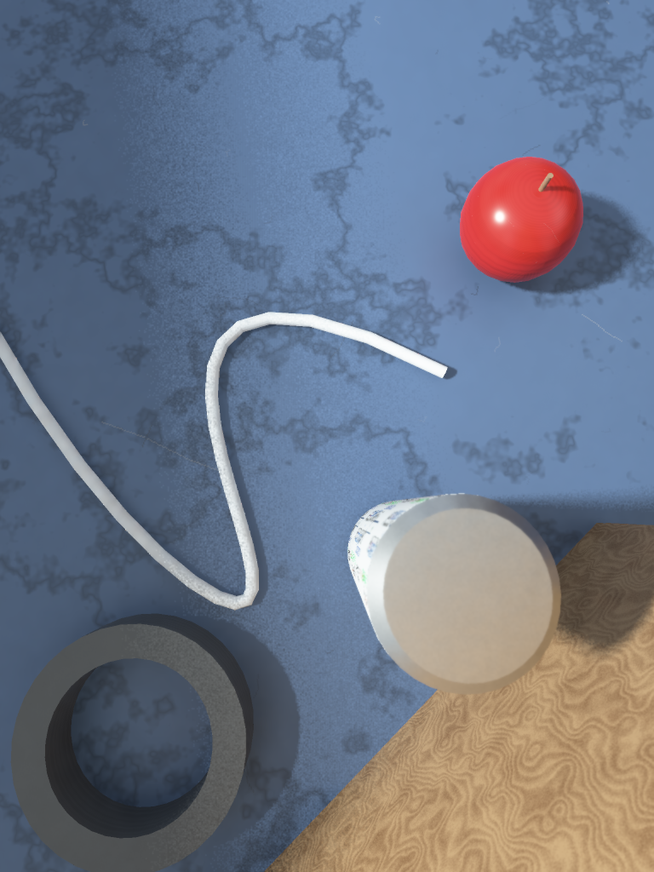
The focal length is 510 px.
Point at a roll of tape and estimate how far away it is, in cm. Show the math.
Position in the image: (82, 806)
Opposite edges: (12, 742), (251, 742)
Size in pixels = 251 − 12 = 239 px
Real size ≈ 10.8 cm
Depth = focal length × real size / size in pixels = 510 × 10.8 / 239 = 23.0 cm
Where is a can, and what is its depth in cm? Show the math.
Position in the image: (456, 589)
Opposite edges: (425, 497), (500, 687)
Size in pixels = √((500 − 425)² + (687 − 497)²) = 204 px
Real size ≈ 5.3 cm
Depth = focal length × real size / size in pixels = 510 × 5.3 / 204 = 13.2 cm
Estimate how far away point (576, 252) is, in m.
0.292
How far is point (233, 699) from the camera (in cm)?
23.6
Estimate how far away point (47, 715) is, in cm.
23.5
